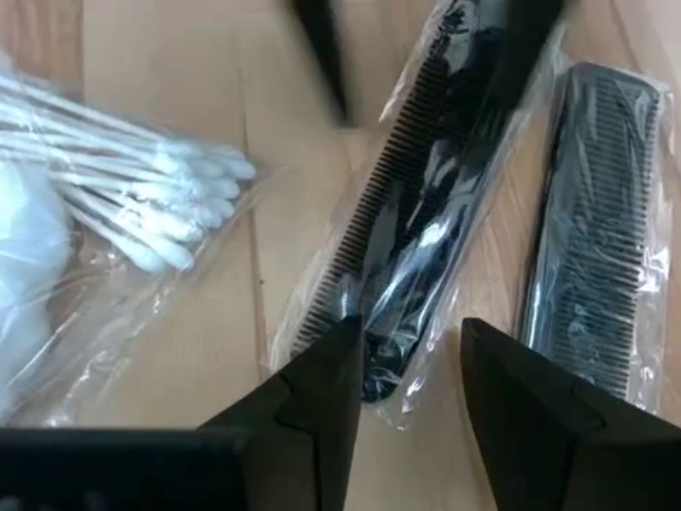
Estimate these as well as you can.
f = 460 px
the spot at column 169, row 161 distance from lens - 4 in
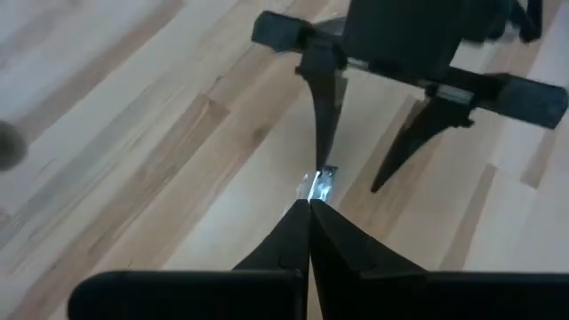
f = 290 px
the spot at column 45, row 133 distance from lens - 10 in
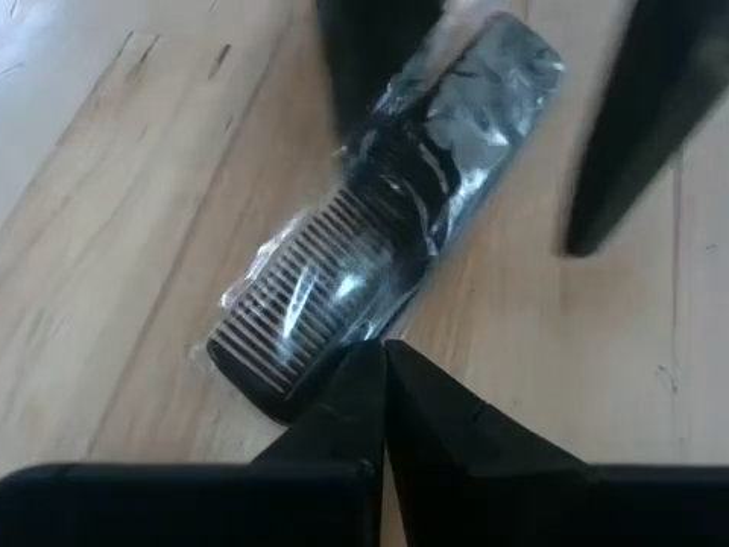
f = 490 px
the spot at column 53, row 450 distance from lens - 4 in
